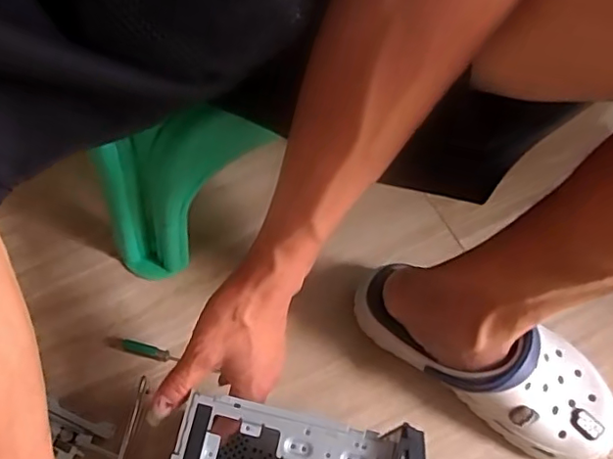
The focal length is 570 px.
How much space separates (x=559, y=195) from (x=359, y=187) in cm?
14.3

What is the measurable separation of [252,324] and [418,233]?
340 millimetres

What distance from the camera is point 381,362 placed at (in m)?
0.620

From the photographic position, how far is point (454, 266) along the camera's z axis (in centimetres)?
50.7

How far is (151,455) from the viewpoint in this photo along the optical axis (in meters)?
0.541

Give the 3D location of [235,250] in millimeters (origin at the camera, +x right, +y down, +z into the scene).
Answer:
(-85, 26, 656)

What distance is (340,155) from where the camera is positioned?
358mm

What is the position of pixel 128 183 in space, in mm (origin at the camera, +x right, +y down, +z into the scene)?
(-165, -41, 517)

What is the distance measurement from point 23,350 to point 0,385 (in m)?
0.025

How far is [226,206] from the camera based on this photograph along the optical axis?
0.667 metres

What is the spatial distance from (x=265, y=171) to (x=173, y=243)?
14.7 centimetres

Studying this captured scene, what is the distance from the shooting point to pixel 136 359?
1.953ft

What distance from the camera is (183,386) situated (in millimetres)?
406

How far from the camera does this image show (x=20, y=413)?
0.294 metres

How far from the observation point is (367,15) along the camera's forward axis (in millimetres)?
325

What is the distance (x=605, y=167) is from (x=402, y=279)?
0.204m

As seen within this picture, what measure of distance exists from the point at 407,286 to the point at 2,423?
1.229 ft

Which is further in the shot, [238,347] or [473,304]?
[473,304]

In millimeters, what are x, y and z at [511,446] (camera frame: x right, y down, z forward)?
(208, 228, 605)
